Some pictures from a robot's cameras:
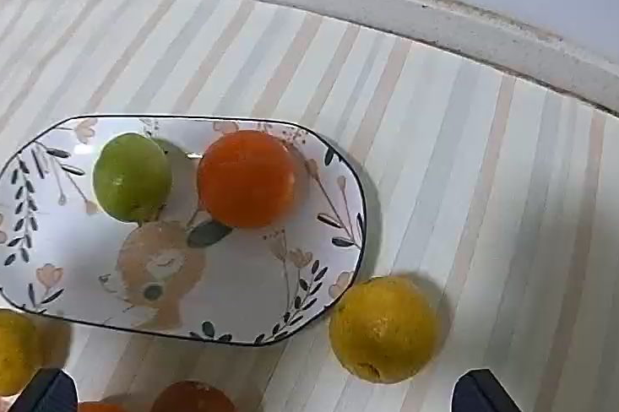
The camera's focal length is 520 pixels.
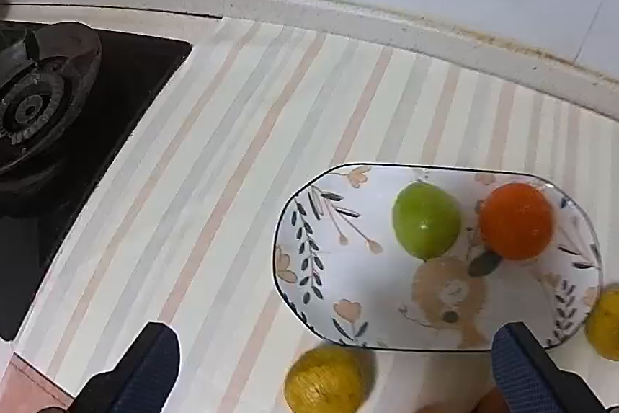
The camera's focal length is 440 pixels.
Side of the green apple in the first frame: left.
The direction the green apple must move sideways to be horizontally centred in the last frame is left.
